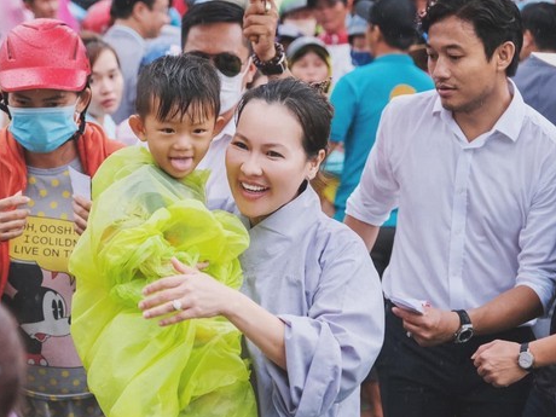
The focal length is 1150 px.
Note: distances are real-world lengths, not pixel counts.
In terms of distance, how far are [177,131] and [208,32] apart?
1.66 metres

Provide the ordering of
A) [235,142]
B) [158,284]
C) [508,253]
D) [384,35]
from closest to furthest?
[158,284] → [235,142] → [508,253] → [384,35]

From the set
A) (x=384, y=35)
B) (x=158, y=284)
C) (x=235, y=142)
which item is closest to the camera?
(x=158, y=284)

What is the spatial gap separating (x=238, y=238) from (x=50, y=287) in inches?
38.8

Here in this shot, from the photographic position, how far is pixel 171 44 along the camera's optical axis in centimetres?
786

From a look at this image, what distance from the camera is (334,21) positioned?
9514 millimetres

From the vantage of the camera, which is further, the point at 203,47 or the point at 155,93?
the point at 203,47

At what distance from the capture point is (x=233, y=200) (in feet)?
10.7

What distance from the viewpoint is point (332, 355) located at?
2860 mm

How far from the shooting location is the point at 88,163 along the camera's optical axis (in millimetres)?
3773

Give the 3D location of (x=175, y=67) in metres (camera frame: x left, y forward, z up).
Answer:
(0.29, 3.21, 0.40)

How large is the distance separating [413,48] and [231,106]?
132 cm

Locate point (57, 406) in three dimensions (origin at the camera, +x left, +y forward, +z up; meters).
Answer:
(0.73, 3.75, -0.65)

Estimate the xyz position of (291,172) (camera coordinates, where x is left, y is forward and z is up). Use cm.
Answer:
(-4, 308, 10)

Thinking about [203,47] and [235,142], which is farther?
[203,47]

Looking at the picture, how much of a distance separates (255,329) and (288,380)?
8.1 inches

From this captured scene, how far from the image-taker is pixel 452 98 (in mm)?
3859

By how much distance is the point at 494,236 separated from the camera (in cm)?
385

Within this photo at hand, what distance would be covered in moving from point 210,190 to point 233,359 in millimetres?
974

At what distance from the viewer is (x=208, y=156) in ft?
13.9

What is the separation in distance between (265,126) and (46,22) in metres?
1.06

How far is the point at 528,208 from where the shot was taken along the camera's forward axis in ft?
12.5

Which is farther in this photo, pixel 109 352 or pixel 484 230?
pixel 484 230
